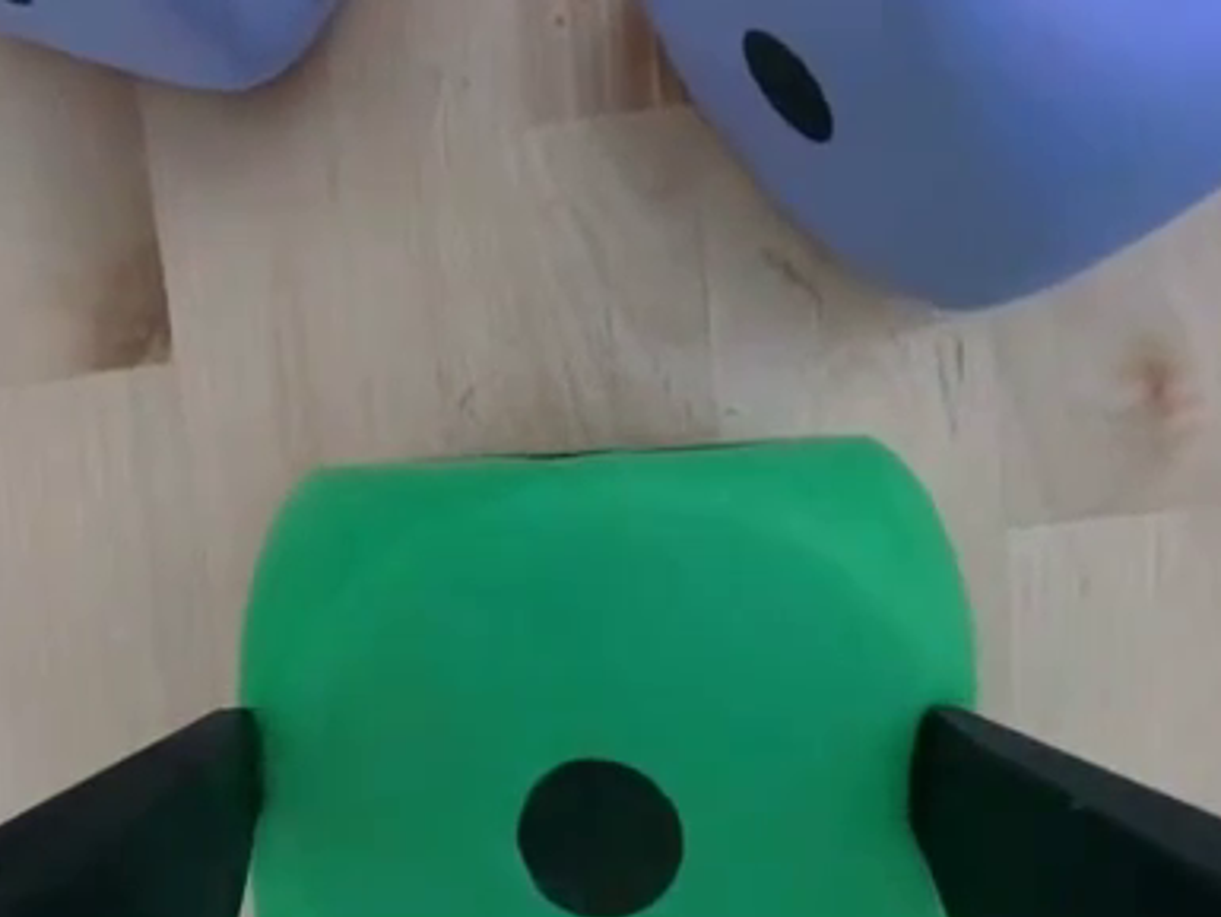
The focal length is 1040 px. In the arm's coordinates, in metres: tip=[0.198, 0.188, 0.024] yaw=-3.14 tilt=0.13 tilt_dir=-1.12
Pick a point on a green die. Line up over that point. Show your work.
Green die: pixel (604, 778)
Where the gripper would land: (582, 757)
Error right in the image: about 0.002 m
Error up in the image: about 0.000 m
Image right, in the arm's axes = (cos(yaw), sin(yaw)) = (cos(-3.14), sin(-3.14)) = (-1.000, -0.002)
Image up, in the arm's axes = (-sin(yaw), cos(yaw)) = (0.002, -1.000)
Move = error right * image right + error up * image up = 0.002 * (-1.000, -0.002) + 0.000 * (0.002, -1.000) = (-0.002, 0.000) m
Target = tip + move = (0.198, 0.188) + (-0.002, 0.000) = (0.196, 0.188) m
Length of the move = sqrt((-0.002)^2 + 0.000^2) = 0.002 m
Lined up already (within 0.02 m)? 0.002 < 0.02, so yes
